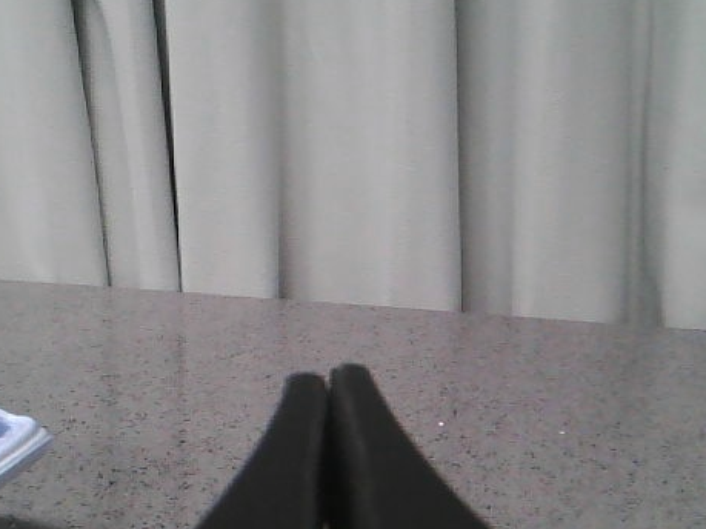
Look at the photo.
Q1. Tell me how far it is between pixel [263, 276] and pixel [539, 277].
(1) 24.8 centimeters
(2) 83.0 centimeters
(3) 45.3 centimeters
(4) 152.1 centimeters
A1. 1

Q2. Tell me how far it is between pixel [476, 125] and pixel [640, 323].
(1) 36.0 centimeters
(2) 21.9 centimeters
A2. 2

Q3. Tell me how far it is between pixel [125, 259] and pixel [363, 82].
(1) 87.9 centimeters
(2) 41.8 centimeters
(3) 60.6 centimeters
(4) 28.9 centimeters
A3. 4

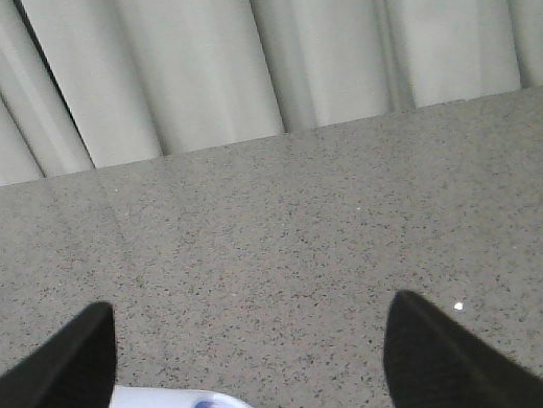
Q4. Tell me how far it is between pixel [55, 17] and pixel [504, 161].
(1) 36.2 centimeters
(2) 51.3 centimeters
A4. 2

Q5. Tell me how far it is between pixel [89, 70] and pixel [265, 356].
(1) 30.8 centimeters
(2) 43.4 centimeters
A5. 2

Q6. Tell me how far it is between pixel [329, 358] and pixel [467, 230].
(1) 36.1 centimeters
(2) 16.7 centimeters
A6. 2

